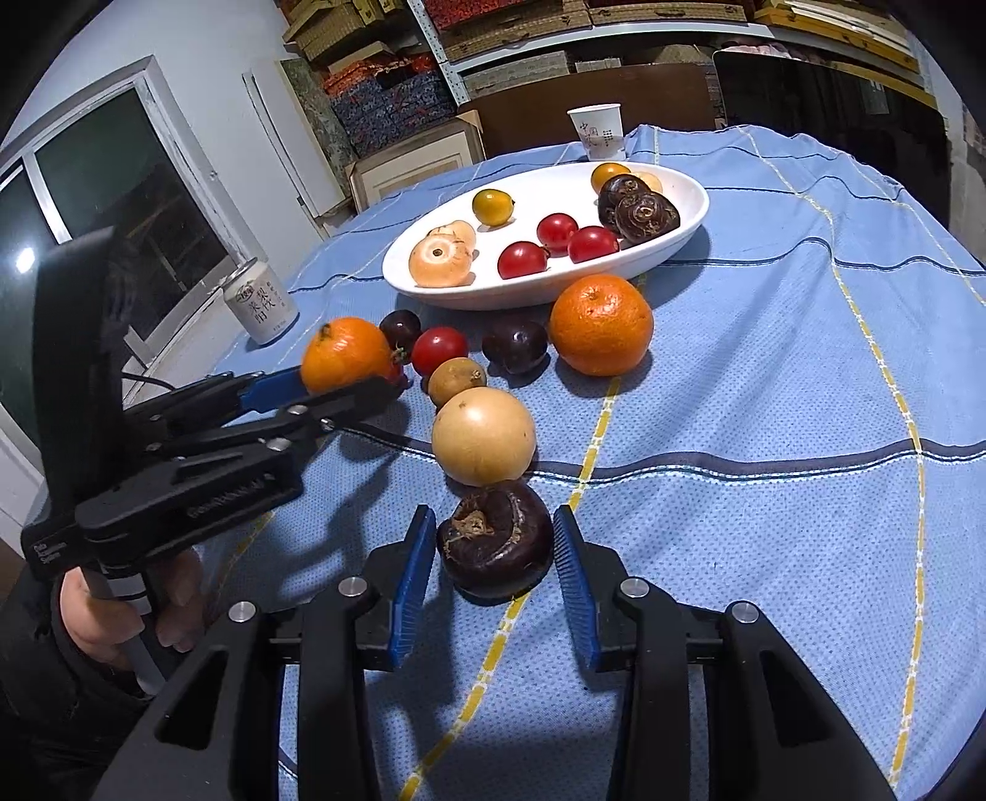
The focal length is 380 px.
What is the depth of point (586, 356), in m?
0.157
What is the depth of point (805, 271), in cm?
15.7
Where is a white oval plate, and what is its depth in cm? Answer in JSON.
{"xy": [562, 187], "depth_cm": 32.9}
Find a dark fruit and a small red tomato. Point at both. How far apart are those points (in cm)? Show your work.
Dark fruit: at (498, 540), depth ≈ 11.1 cm
Small red tomato: at (443, 343), depth ≈ 19.6 cm
Difference across the image ≈ 8.2 cm
Depth difference = 19.6 - 11.1 = 8.5 cm
Total distance = √(difference across the image² + depth difference²) = √(8.2² + 8.5²) = 11.8 cm
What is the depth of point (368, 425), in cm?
21.1
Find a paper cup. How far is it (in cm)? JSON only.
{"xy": [597, 123], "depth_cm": 36.5}
